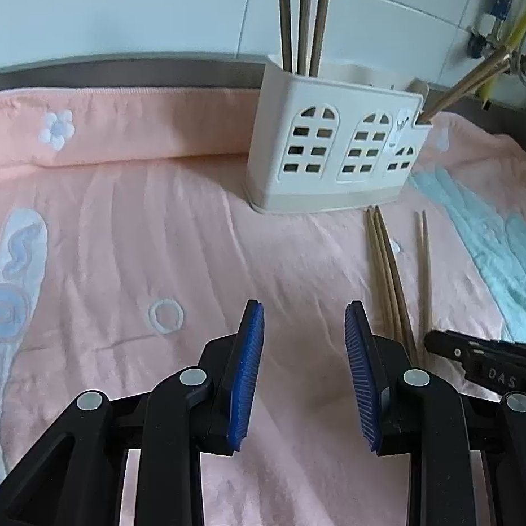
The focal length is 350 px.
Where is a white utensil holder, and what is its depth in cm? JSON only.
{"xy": [335, 144], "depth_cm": 31.5}
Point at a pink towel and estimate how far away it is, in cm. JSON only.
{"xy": [104, 254], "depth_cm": 25.4}
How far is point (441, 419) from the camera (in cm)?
6.2
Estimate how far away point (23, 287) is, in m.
0.21
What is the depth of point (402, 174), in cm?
39.6
